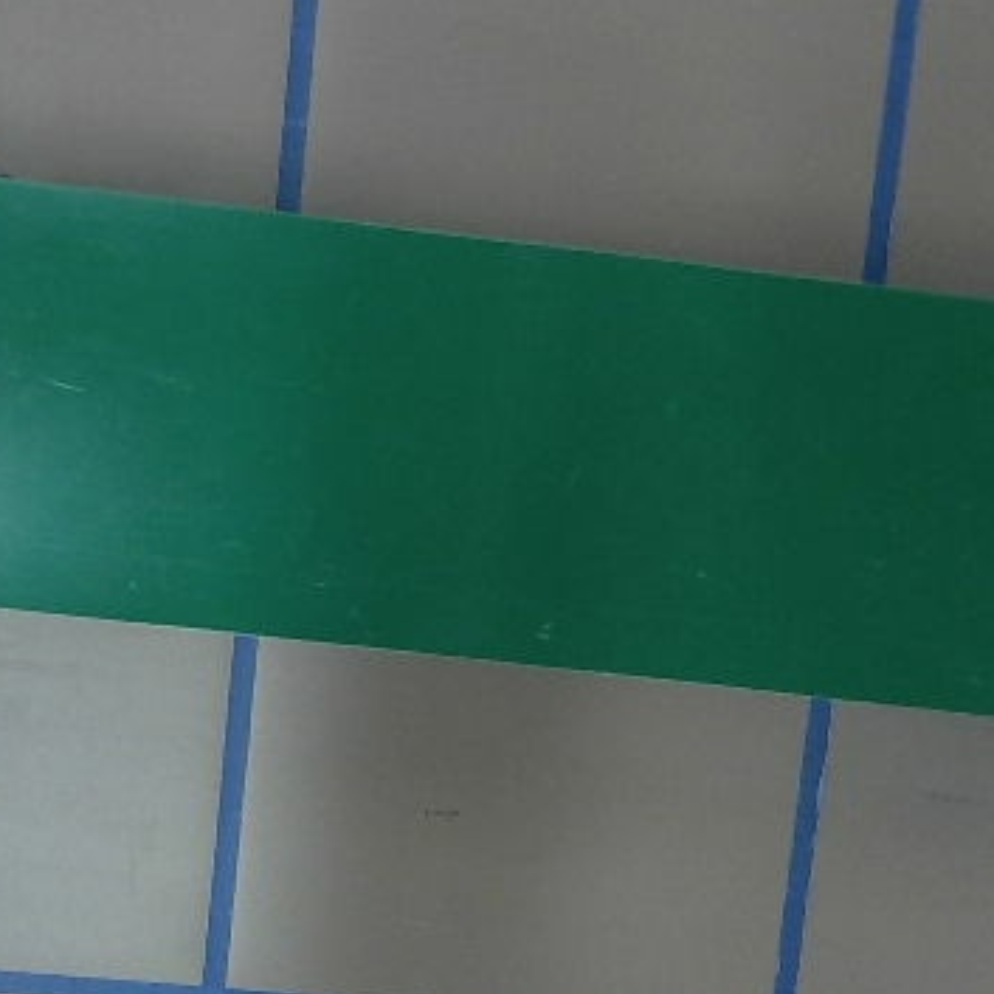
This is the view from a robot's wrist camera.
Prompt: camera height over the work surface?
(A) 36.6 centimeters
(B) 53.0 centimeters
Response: B

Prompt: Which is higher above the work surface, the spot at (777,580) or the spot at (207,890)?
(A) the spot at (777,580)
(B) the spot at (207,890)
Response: A

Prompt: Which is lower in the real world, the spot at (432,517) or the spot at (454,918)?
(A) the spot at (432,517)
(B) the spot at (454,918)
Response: B

